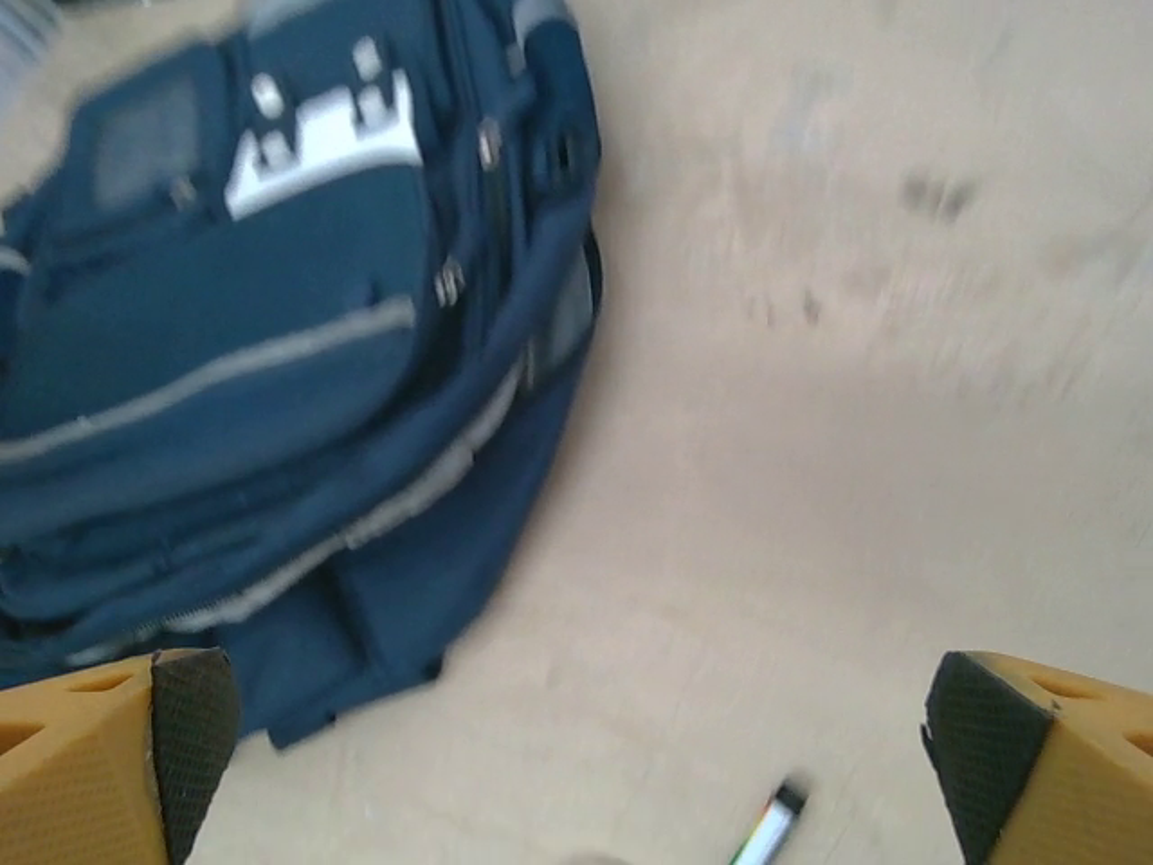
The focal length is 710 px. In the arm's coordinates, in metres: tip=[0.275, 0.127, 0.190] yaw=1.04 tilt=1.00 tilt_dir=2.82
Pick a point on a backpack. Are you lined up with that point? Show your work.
Backpack: pixel (301, 262)
Going straight down, the gripper lands at: (746, 773)
Offset right in the picture ≈ -0.161 m
Offset up in the picture ≈ 0.203 m
Picture right, in the arm's axes = (cos(yaw), sin(yaw)) = (cos(1.04), sin(1.04)) = (0.506, 0.862)
Picture up, in the arm's axes = (-sin(yaw), cos(yaw)) = (-0.862, 0.506)
Move = offset right * picture right + offset up * picture up = -0.161 * (0.506, 0.862) + 0.203 * (-0.862, 0.506) = (-0.256, -0.036) m
Target = tip + move = (0.275, 0.127) + (-0.256, -0.036) = (0.019, 0.091) m
Length of the move = sqrt((-0.256)^2 + (-0.036)^2) = 0.259 m
Lined up (within 0.02 m)? 0.259 >= 0.02, so no
